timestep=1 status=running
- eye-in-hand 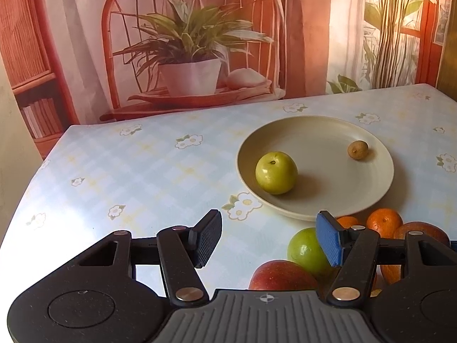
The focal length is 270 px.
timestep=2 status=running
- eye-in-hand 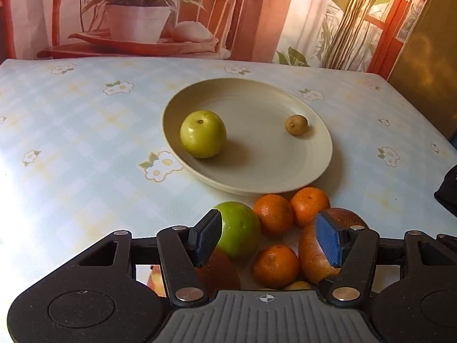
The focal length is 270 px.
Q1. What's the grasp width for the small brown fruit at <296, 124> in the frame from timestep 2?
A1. Maybe 0.029 metres.

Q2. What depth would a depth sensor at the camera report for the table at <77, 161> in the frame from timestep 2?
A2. About 0.225 metres.

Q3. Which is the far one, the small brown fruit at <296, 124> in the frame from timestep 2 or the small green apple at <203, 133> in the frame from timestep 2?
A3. The small brown fruit.

